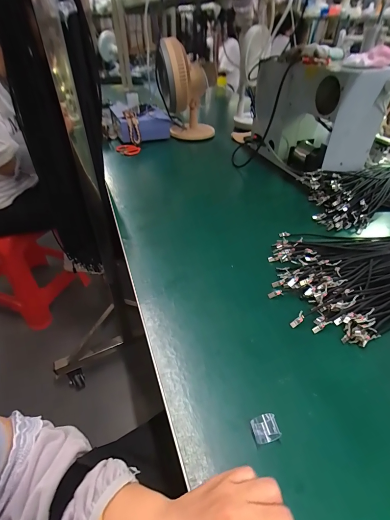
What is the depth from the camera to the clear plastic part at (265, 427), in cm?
30.6
